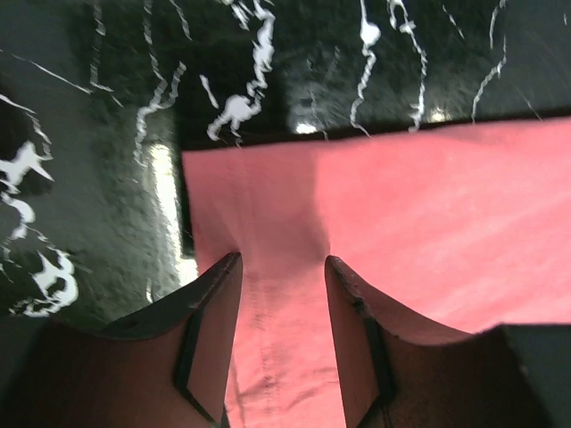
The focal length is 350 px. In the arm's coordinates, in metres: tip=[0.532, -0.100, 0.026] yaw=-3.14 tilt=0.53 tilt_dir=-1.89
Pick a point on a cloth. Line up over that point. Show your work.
Cloth: pixel (451, 218)
Where the gripper would land: (279, 253)
Gap right in the picture ≈ 0.083 m
Gap up in the picture ≈ 0.013 m
Picture right, in the arm's axes = (cos(yaw), sin(yaw)) = (cos(-3.14), sin(-3.14)) = (-1.000, -0.002)
Picture up, in the arm's axes = (-sin(yaw), cos(yaw)) = (0.002, -1.000)
Move = gap right × picture right + gap up × picture up = 0.083 × (-1.000, -0.002) + 0.013 × (0.002, -1.000) = (-0.083, -0.013) m
New position = tip + move = (0.532, -0.100) + (-0.083, -0.013) = (0.449, -0.113) m
Length of the move = √((-0.083)² + (-0.013)²) = 0.084 m
Lined up before the move (within 0.02 m)? 0.084 ≥ 0.02, so no
